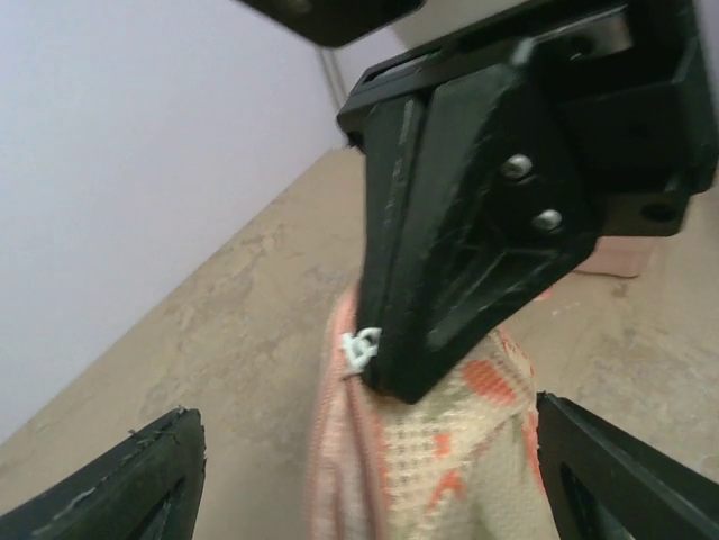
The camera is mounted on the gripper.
In camera coordinates, the point at (412, 294) has a depth of 10.3 cm.
The point at (501, 277) is at a depth of 12.7 cm.
Relative to the camera, the point at (449, 384) sits at a depth of 12.3 cm.
The vector from the point at (449, 384) to the point at (682, 330) has a length of 38.5 cm.
The 3D distance between the point at (412, 294) and the point at (501, 277) comes to 3.7 cm.
The point at (682, 330) sits 39.7 cm from the camera.
